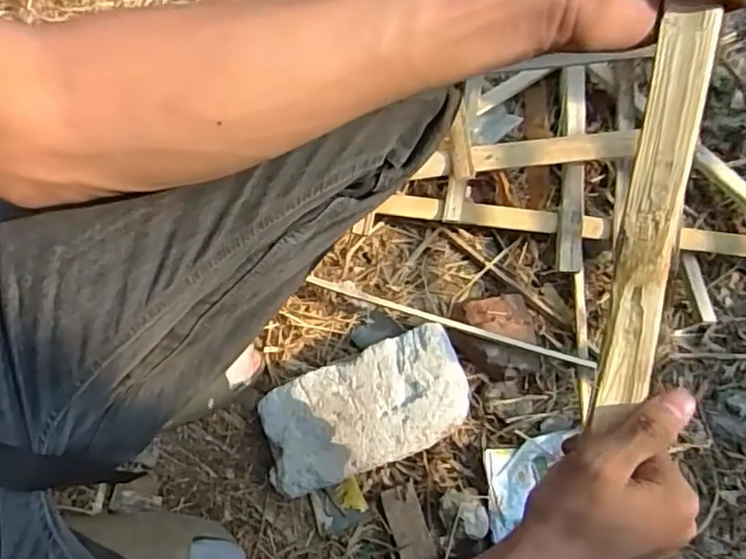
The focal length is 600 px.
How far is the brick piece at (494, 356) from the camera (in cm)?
61.6
